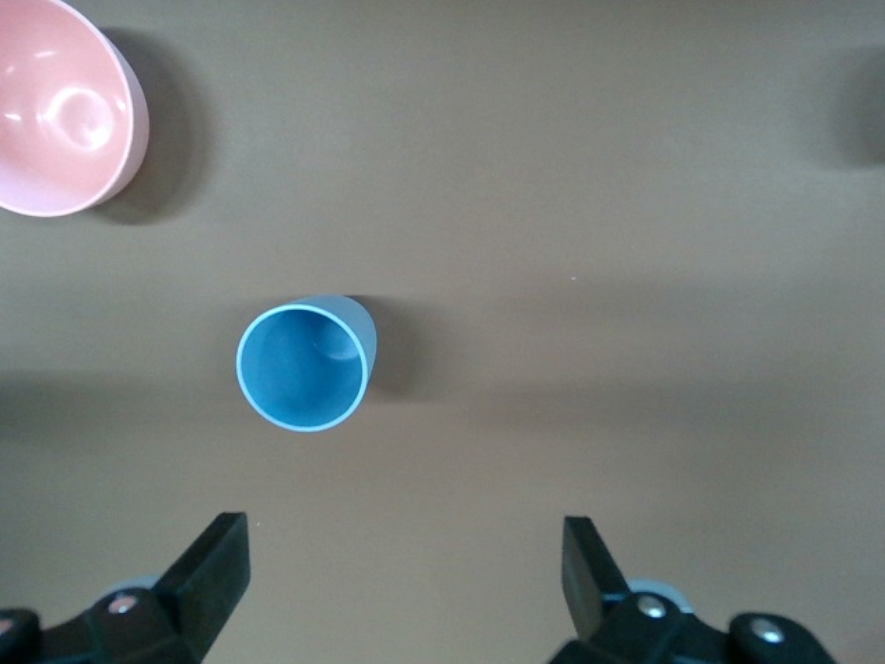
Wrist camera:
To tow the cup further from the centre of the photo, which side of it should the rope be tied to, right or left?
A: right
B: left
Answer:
B
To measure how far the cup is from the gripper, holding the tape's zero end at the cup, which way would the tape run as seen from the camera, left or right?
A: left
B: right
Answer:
B
